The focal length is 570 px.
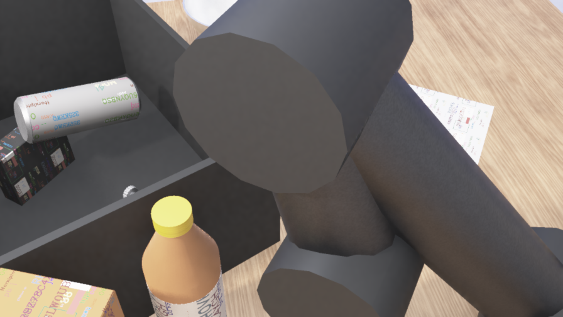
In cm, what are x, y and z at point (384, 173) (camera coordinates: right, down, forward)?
(6.1, 0.9, 33.7)

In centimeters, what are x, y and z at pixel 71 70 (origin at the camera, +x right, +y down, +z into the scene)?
(-29.9, -12.5, 81.1)

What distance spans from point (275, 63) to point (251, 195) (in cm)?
31.3

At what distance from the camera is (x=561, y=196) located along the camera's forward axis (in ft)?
2.304

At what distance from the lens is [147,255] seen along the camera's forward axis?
45.4cm

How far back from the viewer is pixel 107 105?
66.2 centimetres

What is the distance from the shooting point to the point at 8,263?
427mm

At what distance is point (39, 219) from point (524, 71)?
0.728m

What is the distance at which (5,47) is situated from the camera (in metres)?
0.734

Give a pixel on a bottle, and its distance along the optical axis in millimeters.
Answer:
[182, 264], 439 millimeters

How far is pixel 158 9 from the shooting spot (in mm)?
1007

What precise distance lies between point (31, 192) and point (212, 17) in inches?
17.10

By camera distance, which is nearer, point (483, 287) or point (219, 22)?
point (219, 22)

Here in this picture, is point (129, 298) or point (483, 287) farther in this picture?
point (129, 298)

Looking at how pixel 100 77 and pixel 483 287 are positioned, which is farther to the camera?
pixel 100 77

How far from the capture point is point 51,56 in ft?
2.557

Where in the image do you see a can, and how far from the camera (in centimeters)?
(76, 109), 64.2 centimeters

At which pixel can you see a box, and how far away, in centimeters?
[31, 165], 67.0 centimeters

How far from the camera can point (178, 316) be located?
1.555 feet

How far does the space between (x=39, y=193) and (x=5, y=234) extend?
67 mm
